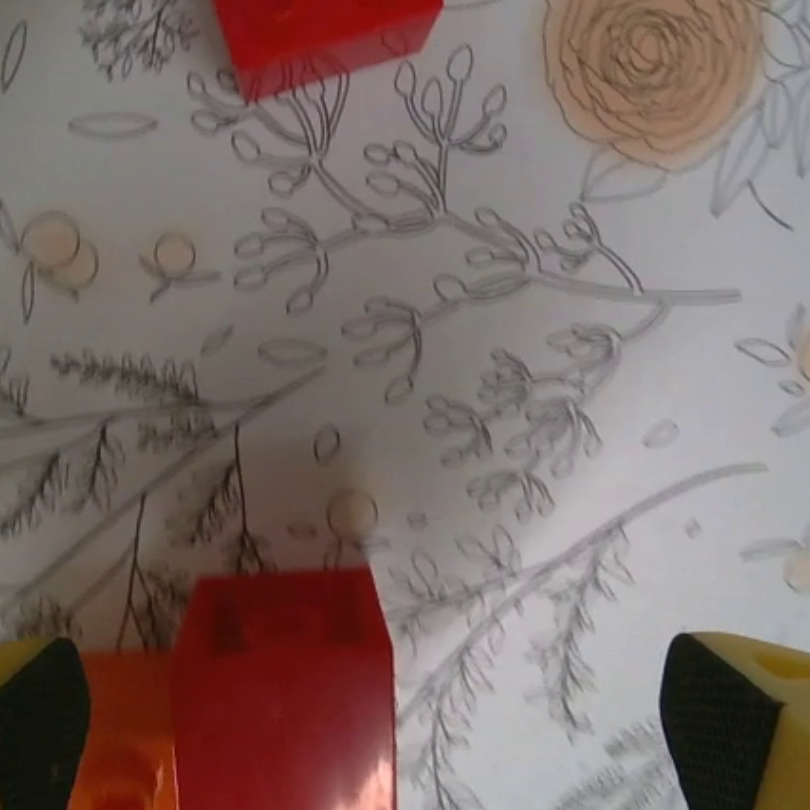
**Question:** Suppose wrapping paper unrolled sideways across the frame reached the red brick at pixel (287, 702) first and the orange brick at pixel (122, 778) second. Which edge, right or left, did it start at?
**Answer:** Right

**Question:** Turned a quarter turn counterclockwise, would the orange brick at pixel (122, 778) sit above the red brick at pixel (287, 702) in the picture?
**Answer:** No

